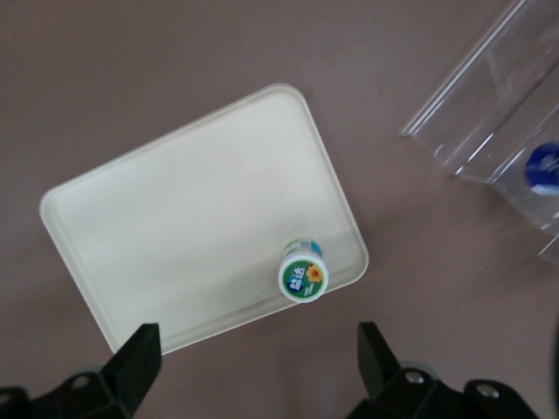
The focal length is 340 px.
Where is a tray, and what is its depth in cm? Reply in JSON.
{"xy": [175, 227], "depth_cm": 44.9}
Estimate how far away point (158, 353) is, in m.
0.140
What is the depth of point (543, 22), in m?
0.387
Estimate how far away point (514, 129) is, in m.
0.407
